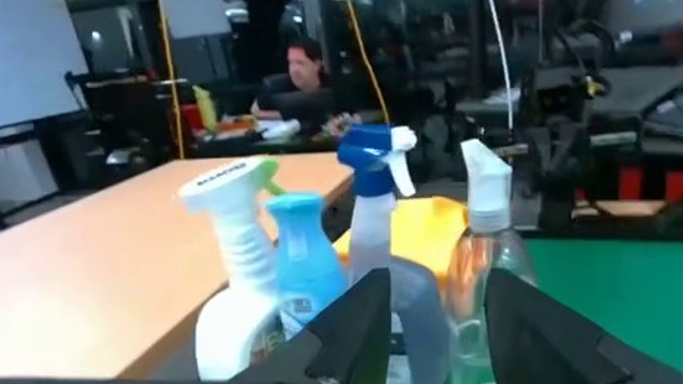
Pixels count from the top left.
Prompt: Camera-to-spot at pixel 137,290 range (cm)?
Response: 78.2

Prompt: How far off is the spot at pixel 115,216 from whoever took this picture (cm)?
Response: 118.7

Prompt: Tell which is farther away: the spot at pixel 416,8 or the spot at pixel 34,302.
Response: spot at pixel 416,8

Prompt: Guess how far the spot at pixel 277,22 is from the lens. Report lengths in cm.
Response: 367.0

Prompt: Estimate the camera's range to the spot at pixel 573,160. Report lengths in cm.
Response: 53.8

